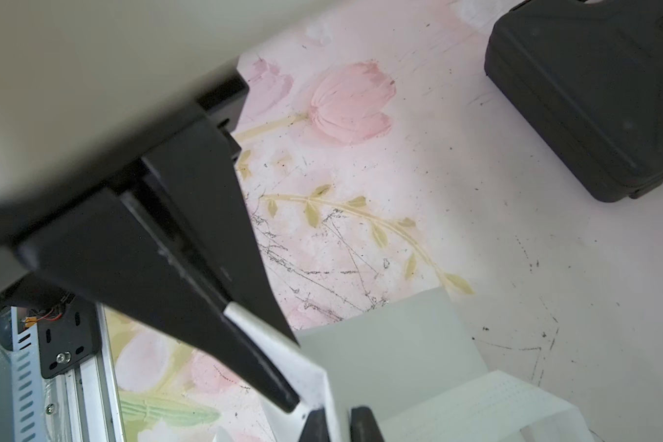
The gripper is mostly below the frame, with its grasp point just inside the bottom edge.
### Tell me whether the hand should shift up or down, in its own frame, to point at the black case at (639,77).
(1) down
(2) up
2

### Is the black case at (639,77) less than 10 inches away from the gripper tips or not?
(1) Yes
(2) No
2

